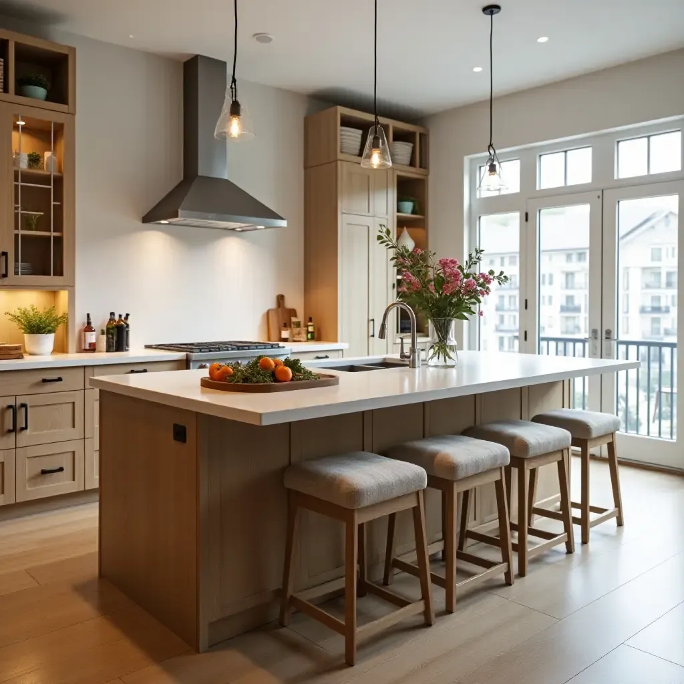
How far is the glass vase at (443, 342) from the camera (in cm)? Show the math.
Edge pixels: (441, 318), (441, 367)
Actual span ~ 25.8 cm
Span in pixels = 367 - 318 = 49 px
Focal length ~ 680 px
Distance from the camera = focal length * actual span / span in pixels = 680 * 25.8 / 49 = 358.0 cm
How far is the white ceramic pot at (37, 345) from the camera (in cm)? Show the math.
Edge pixels: (24, 344), (54, 344)
Actual span ~ 18.7 cm
Span in pixels = 54 - 24 = 30 px
Distance from the camera = focal length * actual span / span in pixels = 680 * 18.7 / 30 = 423.9 cm
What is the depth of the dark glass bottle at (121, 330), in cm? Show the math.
Edge pixels: (120, 314), (120, 351)
Actual span ~ 25.7 cm
Span in pixels = 351 - 314 = 37 px
Distance from the camera = focal length * actual span / span in pixels = 680 * 25.7 / 37 = 472.3 cm
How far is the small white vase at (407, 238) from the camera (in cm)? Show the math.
Edge pixels: (402, 230), (413, 249)
Actual span ~ 20.3 cm
Span in pixels = sqrt((413 - 402)**2 + (249 - 230)**2) = 22 px
Distance from the camera = focal length * actual span / span in pixels = 680 * 20.3 / 22 = 627.5 cm
